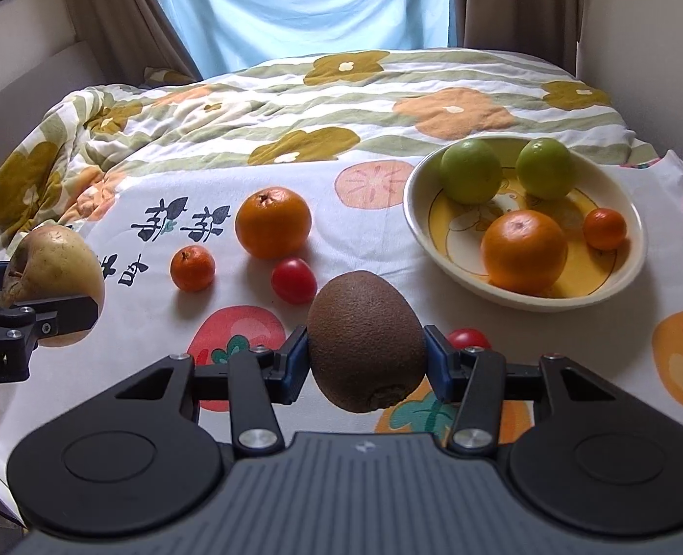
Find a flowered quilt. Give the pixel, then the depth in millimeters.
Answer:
(309, 107), 906 millimeters

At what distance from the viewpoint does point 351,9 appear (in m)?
1.231

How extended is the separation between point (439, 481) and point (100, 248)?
41.9cm

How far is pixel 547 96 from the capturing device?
786 millimetres

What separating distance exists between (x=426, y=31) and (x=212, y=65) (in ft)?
3.306

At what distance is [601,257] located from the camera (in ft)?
0.760

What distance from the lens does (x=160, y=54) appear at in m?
1.348

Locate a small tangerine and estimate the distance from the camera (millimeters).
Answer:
[603,229], 220 millimeters

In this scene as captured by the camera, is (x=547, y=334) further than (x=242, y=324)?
No

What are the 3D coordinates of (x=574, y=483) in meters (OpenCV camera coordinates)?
(0.035, 0.033, 0.041)

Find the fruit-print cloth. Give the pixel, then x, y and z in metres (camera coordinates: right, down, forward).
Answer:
(579, 337), at (0.158, 0.044, 0.205)

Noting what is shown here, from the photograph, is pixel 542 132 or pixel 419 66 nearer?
pixel 542 132

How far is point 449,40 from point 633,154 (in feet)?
3.447

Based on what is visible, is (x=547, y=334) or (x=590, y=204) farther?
(x=590, y=204)

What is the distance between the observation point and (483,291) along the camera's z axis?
20.4 centimetres

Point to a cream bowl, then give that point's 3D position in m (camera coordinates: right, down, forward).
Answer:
[417,219], at (0.055, -0.042, 0.260)

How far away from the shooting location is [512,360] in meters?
0.206

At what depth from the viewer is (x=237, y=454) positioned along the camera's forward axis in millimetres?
59

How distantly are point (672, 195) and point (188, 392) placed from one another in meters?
0.438

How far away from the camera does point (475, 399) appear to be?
0.072 meters

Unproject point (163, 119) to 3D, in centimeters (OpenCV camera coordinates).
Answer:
(-58.5, -49.5, 99.9)

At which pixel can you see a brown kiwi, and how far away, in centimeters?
(366, 337), 11.9 centimeters
